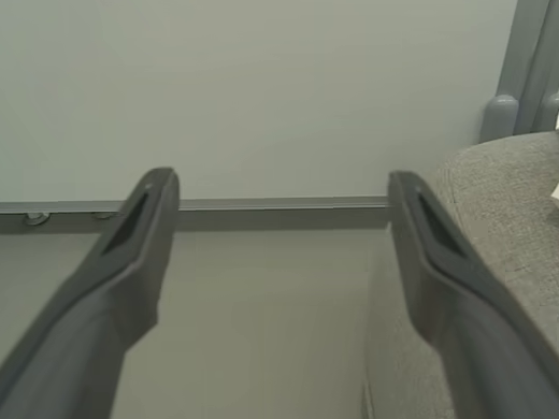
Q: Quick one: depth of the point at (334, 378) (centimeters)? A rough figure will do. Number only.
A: 63
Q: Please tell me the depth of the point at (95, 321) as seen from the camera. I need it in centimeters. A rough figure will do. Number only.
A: 8
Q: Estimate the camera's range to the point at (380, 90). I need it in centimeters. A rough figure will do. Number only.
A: 64
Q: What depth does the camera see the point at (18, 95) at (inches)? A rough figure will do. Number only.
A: 25
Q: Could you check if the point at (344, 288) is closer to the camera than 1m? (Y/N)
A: Y.
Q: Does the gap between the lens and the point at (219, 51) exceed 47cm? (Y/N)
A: Y.
